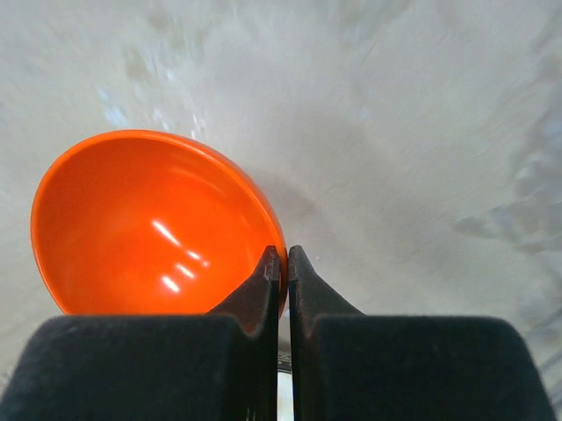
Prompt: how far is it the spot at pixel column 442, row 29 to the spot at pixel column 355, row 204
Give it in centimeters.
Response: 13.7 cm

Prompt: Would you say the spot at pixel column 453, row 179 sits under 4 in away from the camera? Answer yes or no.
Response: no

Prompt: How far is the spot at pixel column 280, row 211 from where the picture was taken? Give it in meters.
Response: 0.255 m

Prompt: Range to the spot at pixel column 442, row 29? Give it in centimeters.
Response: 23.9 cm

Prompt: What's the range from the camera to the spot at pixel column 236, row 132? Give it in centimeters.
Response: 24.9 cm

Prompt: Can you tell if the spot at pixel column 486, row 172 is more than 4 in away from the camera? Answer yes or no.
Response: yes

